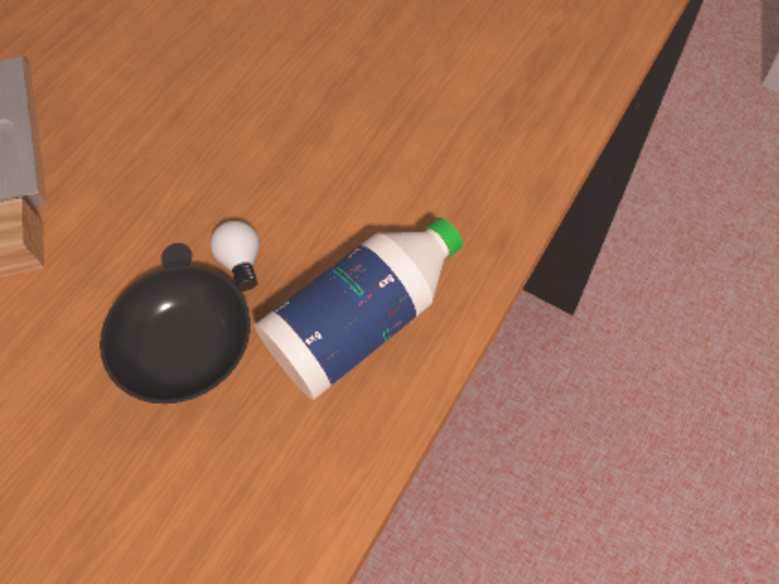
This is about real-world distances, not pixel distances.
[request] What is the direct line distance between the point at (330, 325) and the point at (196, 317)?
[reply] 13 cm
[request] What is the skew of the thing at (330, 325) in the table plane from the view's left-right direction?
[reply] 40°
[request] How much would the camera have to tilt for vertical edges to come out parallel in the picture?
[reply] 65°
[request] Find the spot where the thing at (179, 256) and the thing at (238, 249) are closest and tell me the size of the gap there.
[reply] 2 cm
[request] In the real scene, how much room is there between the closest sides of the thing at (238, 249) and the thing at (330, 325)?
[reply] 4 cm
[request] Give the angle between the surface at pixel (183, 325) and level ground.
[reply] 0°
